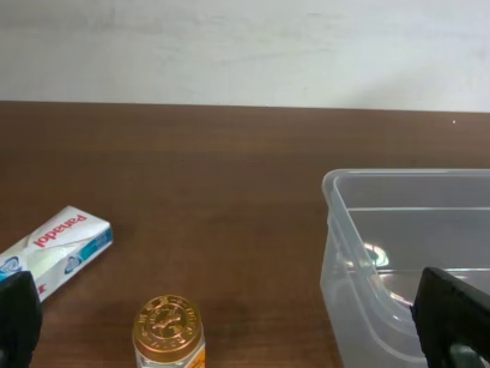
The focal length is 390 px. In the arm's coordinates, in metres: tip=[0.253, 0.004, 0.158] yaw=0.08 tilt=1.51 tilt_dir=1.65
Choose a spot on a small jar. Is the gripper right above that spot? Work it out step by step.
Small jar: at (170, 344)
Where the gripper would land: below the image
Gap right in the image ≈ -0.028 m
Gap up in the image ≈ 0.068 m
Image right, in the arm's axes = (cos(yaw), sin(yaw)) = (cos(0.08), sin(0.08)) = (0.997, 0.080)
Image up, in the arm's axes = (-sin(yaw), cos(yaw)) = (-0.080, 0.997)
Move = gap right · image right + gap up · image up = -0.028 · (0.997, 0.080) + 0.068 · (-0.080, 0.997) = (-0.033, 0.066) m
Target = tip + move = (0.253, 0.004) + (-0.033, 0.066) = (0.220, 0.070) m
Length of the move = √((-0.033)² + 0.066²) = 0.074 m
Lined up (within 0.02 m)? 0.074 ≥ 0.02, so no
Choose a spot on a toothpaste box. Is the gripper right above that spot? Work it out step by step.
Toothpaste box: at (68, 241)
Where the gripper would land: below the image
Gap right in the image ≈ -0.124 m
Gap up in the image ≈ 0.169 m
Image right, in the arm's axes = (cos(yaw), sin(yaw)) = (cos(0.08), sin(0.08)) = (0.997, 0.080)
Image up, in the arm's axes = (-sin(yaw), cos(yaw)) = (-0.080, 0.997)
Move = gap right · image right + gap up · image up = -0.124 · (0.997, 0.080) + 0.169 · (-0.080, 0.997) = (-0.137, 0.159) m
Target = tip + move = (0.253, 0.004) + (-0.137, 0.159) = (0.116, 0.163) m
Length of the move = √((-0.137)² + 0.159²) = 0.210 m
Lined up (within 0.02 m)? 0.210 ≥ 0.02, so no
